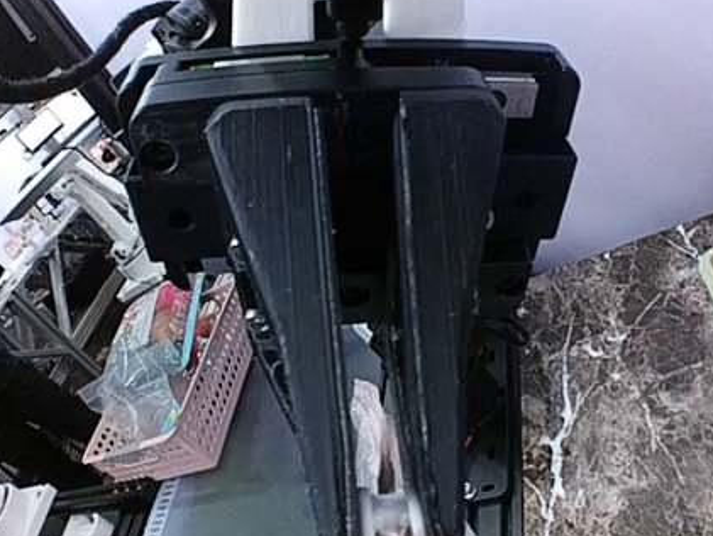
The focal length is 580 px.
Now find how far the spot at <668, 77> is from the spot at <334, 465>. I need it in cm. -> 55.5
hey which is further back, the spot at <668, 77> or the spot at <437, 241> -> spot at <668, 77>
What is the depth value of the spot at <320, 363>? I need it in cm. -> 8.1
